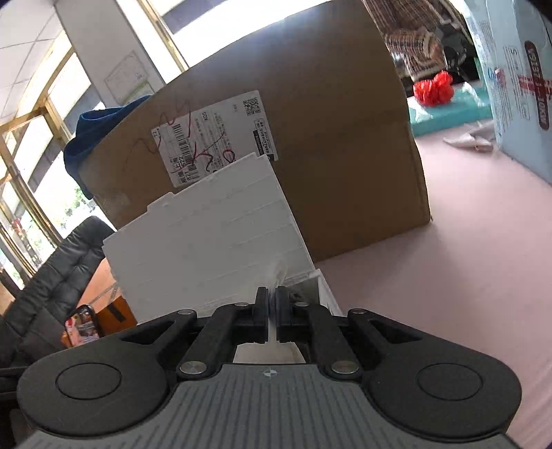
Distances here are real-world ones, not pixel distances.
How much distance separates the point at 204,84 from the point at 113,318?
342 mm

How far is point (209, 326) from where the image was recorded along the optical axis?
7.8 cm

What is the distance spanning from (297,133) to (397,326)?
219mm

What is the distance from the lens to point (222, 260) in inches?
7.76

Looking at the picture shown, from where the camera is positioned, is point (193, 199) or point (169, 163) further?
point (169, 163)

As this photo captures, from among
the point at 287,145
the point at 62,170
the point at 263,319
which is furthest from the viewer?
the point at 62,170

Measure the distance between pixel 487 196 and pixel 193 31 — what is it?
3.691 meters

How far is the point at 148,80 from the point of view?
131.5cm

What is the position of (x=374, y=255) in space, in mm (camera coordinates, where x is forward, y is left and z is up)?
(311, -136, -30)

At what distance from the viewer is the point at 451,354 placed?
2.04 inches

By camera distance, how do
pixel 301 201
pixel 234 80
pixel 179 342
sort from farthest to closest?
pixel 301 201 > pixel 234 80 > pixel 179 342

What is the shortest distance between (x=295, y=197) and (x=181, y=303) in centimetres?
16.9

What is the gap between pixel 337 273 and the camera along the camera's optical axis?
320mm

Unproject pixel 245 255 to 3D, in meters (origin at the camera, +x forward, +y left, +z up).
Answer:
(0.193, 0.018, -0.018)

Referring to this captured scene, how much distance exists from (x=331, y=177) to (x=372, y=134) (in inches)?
2.59

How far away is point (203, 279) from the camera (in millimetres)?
203

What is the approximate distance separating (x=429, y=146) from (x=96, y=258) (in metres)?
2.133

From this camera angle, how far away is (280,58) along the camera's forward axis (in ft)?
0.682

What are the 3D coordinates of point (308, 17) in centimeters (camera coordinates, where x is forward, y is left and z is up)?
(18.0, -3.8, 20.3)

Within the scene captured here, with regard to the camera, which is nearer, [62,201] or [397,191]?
[397,191]

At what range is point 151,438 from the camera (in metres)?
0.032

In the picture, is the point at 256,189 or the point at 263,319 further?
the point at 256,189

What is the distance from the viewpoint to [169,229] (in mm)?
216
